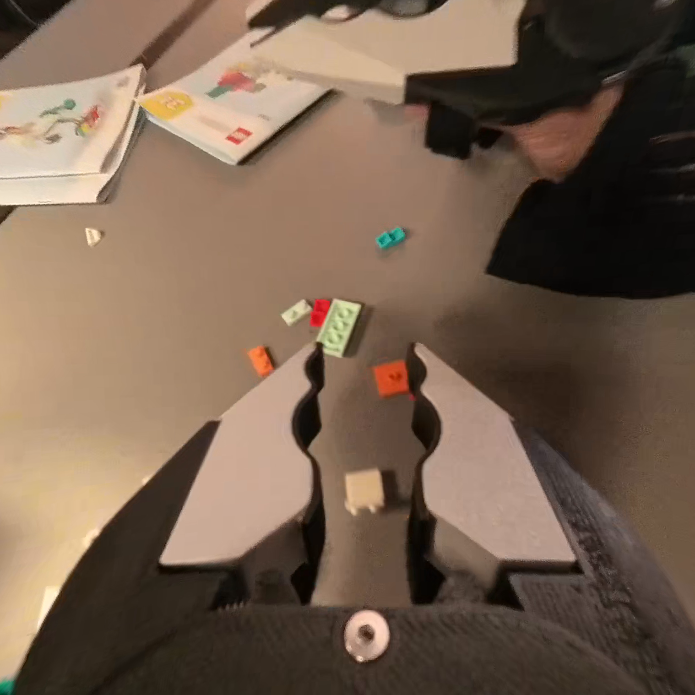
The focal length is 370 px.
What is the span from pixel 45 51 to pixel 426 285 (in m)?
0.470

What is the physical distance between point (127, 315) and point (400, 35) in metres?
0.202

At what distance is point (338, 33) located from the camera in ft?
0.492

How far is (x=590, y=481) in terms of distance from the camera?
0.148 m

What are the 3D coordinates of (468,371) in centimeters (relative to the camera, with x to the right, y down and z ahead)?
(6.2, 1.4, 18.3)

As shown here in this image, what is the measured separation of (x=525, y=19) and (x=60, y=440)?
0.282 meters

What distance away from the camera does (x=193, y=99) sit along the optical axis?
328 mm

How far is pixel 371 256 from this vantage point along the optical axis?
22.9 centimetres

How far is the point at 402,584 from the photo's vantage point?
0.143 meters

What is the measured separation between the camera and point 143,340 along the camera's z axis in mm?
226

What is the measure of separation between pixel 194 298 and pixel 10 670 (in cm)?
19.3

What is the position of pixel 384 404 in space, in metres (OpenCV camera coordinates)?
(0.019, 0.030, 0.182)

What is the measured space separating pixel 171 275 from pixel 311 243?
0.298 ft

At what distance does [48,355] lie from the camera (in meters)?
0.233

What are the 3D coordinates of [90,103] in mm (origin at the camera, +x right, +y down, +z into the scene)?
(-213, -200, 349)

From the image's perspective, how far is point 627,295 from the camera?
0.175 metres

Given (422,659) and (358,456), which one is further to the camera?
(358,456)

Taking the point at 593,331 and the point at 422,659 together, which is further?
the point at 593,331

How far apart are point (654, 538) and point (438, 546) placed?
0.132 m

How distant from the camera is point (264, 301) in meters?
0.226
